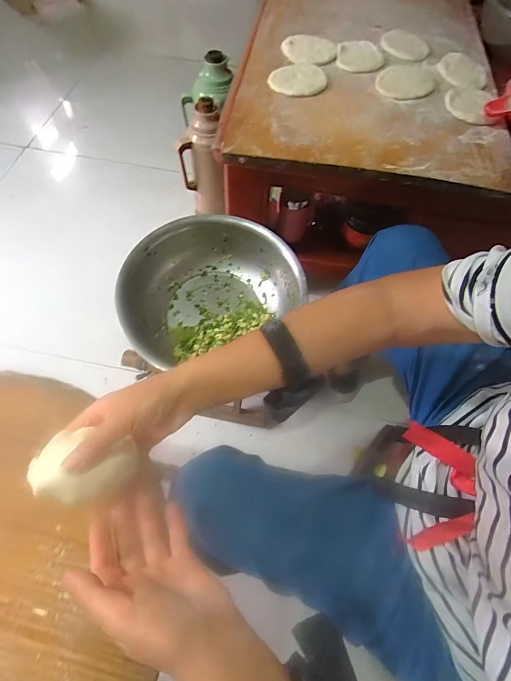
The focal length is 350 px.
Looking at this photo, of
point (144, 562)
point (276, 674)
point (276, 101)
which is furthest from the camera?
point (276, 101)

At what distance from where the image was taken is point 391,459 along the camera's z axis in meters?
0.812

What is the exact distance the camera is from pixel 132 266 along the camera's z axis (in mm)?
651

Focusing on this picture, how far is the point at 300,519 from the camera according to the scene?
1.314ft

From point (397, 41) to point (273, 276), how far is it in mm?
582

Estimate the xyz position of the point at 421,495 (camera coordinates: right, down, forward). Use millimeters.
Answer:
(186, 174, 392)

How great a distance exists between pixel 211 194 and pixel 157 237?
0.497 metres

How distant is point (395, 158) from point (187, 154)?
1.991ft

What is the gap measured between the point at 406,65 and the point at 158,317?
727 mm

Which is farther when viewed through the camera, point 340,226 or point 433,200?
point 340,226

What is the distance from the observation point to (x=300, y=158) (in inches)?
23.37

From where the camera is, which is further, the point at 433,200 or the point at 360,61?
the point at 360,61

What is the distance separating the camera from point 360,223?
0.861m

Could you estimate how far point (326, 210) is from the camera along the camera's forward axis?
35.59 inches

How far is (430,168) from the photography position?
0.589 meters

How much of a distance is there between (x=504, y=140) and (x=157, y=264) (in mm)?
700

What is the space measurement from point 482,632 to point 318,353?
24.6 centimetres

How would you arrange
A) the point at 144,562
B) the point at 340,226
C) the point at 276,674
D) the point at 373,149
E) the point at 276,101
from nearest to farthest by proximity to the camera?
the point at 276,674, the point at 144,562, the point at 373,149, the point at 276,101, the point at 340,226

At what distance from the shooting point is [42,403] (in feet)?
1.429

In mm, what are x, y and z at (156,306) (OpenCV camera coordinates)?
(-197, -68, 697)

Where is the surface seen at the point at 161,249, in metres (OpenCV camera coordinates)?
(-0.187, -0.181, 0.692)

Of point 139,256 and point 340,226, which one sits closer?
point 139,256

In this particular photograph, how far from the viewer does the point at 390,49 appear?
74.1 cm
